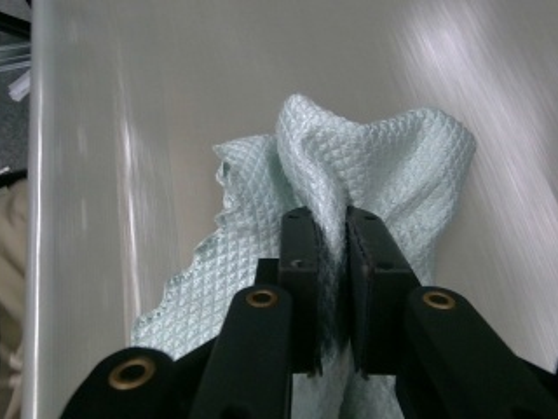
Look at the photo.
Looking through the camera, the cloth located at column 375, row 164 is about 14.6 centimetres away.
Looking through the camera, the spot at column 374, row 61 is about 35.4 centimetres away.
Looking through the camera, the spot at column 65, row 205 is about 34.0 centimetres away.
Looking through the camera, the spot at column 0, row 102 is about 117.1 centimetres away.
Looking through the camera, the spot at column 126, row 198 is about 33.6 centimetres away.
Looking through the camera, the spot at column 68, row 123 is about 36.6 centimetres away.
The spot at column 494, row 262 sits 28.7 centimetres from the camera.
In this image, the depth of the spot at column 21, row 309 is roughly 38.8 centimetres.
